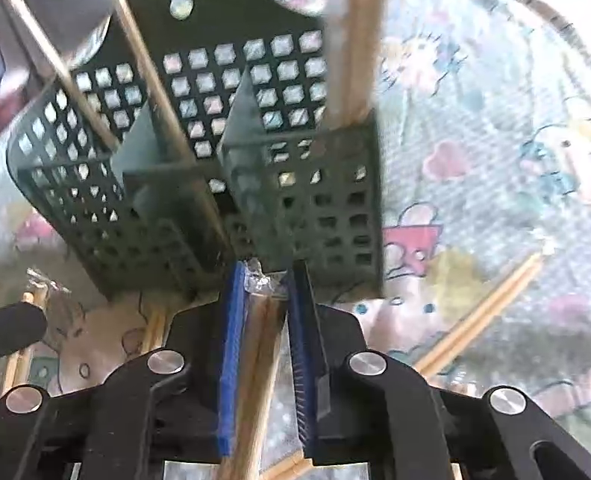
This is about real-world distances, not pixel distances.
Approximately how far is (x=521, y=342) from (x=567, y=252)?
2.55 inches

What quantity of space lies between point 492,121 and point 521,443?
293 millimetres

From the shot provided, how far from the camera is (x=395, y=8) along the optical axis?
1.490ft

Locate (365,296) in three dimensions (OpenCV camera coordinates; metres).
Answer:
(0.036, 0.030, 0.238)

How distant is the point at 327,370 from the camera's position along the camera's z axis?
8.4 centimetres

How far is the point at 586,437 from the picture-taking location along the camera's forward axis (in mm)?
164

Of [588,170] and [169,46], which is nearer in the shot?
[169,46]

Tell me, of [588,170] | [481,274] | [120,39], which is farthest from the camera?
[588,170]

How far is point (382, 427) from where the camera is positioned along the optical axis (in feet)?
0.23

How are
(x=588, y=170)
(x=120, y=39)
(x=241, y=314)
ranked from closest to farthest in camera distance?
(x=241, y=314) < (x=120, y=39) < (x=588, y=170)

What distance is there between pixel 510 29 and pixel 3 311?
0.47m

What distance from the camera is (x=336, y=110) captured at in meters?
0.15

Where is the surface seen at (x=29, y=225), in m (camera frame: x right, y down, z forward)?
(-0.211, -0.005, 0.323)

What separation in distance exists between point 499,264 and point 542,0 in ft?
1.23

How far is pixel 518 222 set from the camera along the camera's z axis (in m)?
0.25

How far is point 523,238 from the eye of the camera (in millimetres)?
239

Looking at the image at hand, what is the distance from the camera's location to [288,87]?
229 millimetres

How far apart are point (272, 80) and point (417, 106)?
0.15 meters

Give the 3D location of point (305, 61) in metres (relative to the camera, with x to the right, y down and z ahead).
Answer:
(0.006, -0.088, 0.216)

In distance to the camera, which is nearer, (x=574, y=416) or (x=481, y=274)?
(x=574, y=416)

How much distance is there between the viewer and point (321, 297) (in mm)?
242

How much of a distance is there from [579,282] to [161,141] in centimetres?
23.4
